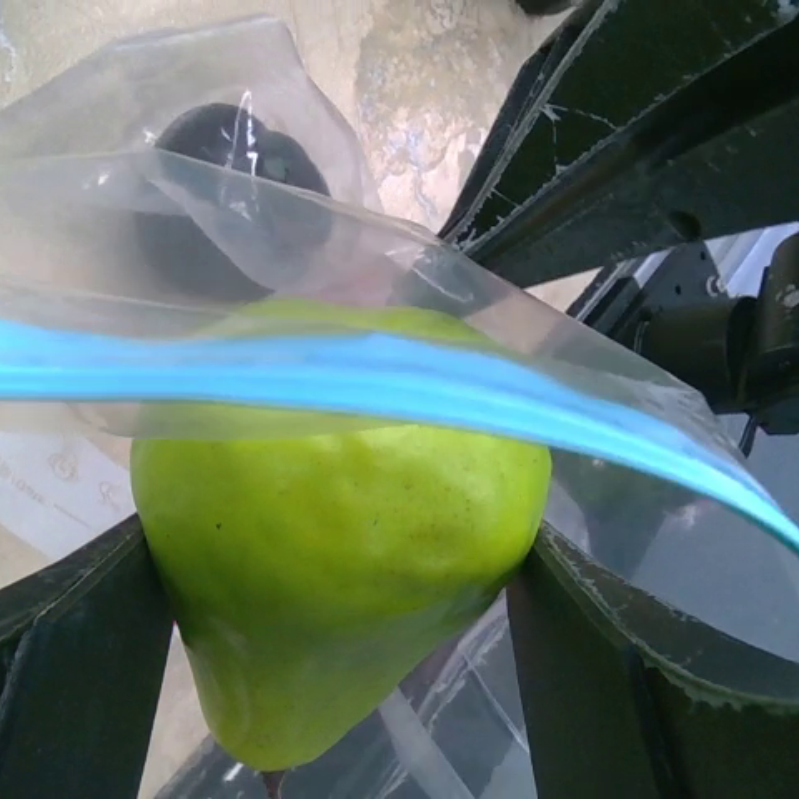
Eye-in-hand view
[request] For the green pear, is its width over 0.09 m? (Y/N)
[reply] N
[request] I'd like the distance from the camera to the green pear. I need it in meters. Number only.
[reply] 0.103
